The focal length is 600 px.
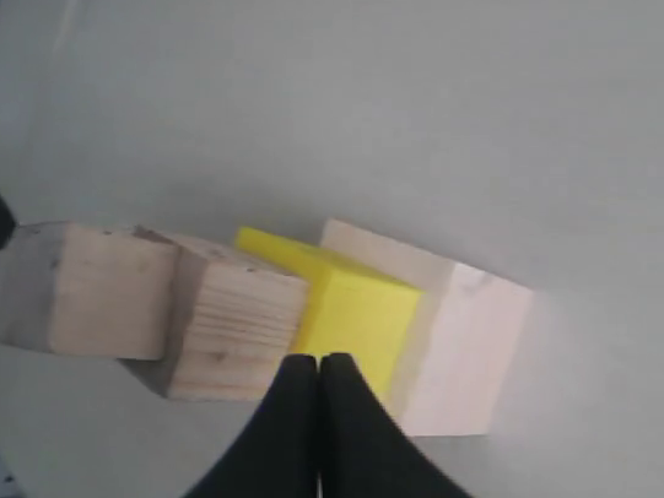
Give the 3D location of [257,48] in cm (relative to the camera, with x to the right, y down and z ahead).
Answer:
(-6.5, -17.4, 52.0)

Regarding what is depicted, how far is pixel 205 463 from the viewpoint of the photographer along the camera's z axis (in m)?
0.464

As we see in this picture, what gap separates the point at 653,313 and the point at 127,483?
0.437 m

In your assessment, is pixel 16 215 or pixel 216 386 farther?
pixel 16 215

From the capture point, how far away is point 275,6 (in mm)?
515

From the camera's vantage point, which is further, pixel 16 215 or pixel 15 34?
pixel 15 34

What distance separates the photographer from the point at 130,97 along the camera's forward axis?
647 mm

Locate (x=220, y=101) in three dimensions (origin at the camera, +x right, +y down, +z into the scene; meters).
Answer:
(-0.101, -0.134, 0.540)

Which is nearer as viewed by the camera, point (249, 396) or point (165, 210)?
point (249, 396)

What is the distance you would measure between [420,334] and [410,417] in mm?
37

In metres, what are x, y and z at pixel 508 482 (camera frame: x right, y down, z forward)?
(0.088, 0.117, 0.313)

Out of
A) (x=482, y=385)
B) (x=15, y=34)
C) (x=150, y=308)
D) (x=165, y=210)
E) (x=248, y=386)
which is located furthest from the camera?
(x=15, y=34)

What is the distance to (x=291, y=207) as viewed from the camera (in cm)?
45.4

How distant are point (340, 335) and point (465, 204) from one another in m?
0.150

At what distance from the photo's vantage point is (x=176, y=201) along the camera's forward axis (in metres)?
0.554

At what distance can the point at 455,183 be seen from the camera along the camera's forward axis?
36.6cm

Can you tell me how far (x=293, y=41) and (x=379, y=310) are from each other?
30.9cm

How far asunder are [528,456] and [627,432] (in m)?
0.049

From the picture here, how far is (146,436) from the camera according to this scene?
0.519 meters

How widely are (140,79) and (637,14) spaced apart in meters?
0.490

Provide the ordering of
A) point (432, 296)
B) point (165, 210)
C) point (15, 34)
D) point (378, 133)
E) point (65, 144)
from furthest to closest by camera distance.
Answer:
point (15, 34) > point (65, 144) > point (165, 210) > point (378, 133) > point (432, 296)

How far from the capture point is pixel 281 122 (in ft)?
1.575

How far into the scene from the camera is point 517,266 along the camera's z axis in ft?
1.087
